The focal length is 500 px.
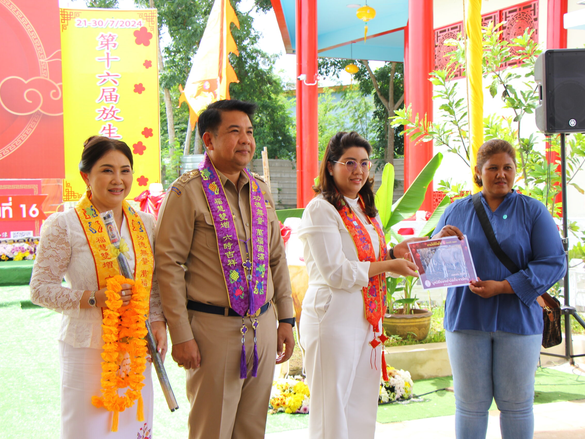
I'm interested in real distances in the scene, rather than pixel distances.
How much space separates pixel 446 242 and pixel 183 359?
127 cm

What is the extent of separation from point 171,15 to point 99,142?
905 inches

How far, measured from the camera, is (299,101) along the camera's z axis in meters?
9.05

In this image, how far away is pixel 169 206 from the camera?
1.91 meters

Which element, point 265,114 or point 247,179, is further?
point 265,114

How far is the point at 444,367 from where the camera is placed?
4.36 meters

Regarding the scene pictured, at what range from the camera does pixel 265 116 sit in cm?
2493

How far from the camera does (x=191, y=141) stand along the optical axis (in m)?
26.8

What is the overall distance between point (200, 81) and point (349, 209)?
528cm

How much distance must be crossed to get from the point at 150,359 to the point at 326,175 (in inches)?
44.5

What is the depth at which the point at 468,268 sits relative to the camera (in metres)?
2.26

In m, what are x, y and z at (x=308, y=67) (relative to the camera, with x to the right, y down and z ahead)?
(0.29, -2.70, 8.96)

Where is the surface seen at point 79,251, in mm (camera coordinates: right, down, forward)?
(-775, 115, 1849)

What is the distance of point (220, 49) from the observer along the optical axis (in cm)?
703

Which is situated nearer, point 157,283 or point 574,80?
point 157,283

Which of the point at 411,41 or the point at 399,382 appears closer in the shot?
the point at 399,382

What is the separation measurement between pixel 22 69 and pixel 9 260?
3457mm

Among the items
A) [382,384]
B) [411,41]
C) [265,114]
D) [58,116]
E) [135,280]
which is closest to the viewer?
[135,280]

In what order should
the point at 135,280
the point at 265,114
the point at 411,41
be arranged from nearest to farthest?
the point at 135,280 → the point at 411,41 → the point at 265,114

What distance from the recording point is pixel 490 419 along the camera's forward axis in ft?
11.1

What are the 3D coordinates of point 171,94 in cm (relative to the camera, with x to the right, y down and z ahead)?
(-578, -596, 2414)

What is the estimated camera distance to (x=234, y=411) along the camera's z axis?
1924 millimetres

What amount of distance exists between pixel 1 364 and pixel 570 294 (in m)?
5.95
